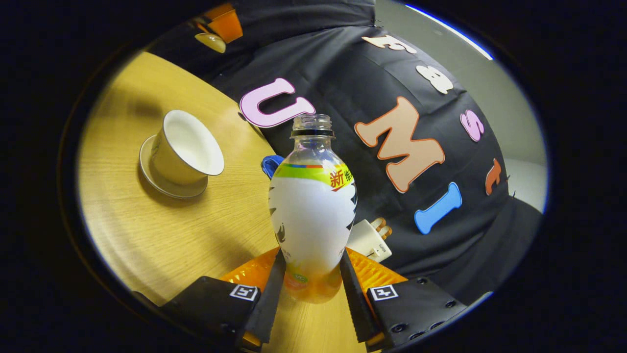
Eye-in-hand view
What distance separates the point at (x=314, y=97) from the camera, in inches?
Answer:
23.4 in.
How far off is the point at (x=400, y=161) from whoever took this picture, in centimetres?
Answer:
55.8 cm.
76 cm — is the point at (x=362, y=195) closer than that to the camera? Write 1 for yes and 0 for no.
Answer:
1
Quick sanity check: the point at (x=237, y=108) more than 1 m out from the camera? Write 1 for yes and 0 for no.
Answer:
0
